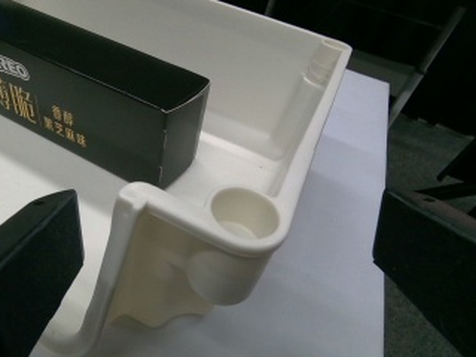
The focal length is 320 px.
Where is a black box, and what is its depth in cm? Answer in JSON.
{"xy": [64, 95], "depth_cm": 17.0}
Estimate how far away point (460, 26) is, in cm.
166.7
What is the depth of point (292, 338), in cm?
13.9
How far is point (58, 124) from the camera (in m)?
0.19
